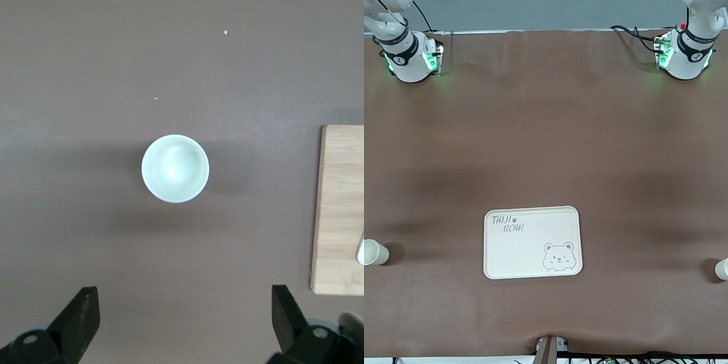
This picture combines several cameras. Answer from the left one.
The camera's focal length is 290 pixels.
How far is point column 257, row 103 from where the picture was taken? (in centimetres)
39 centimetres

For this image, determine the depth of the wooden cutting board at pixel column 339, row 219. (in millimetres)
384 millimetres

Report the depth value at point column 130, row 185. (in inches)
17 inches

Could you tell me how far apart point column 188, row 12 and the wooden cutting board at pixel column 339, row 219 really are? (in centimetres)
34 centimetres

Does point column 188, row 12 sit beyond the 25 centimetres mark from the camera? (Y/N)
Y

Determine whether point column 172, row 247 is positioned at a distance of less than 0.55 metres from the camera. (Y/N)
Y

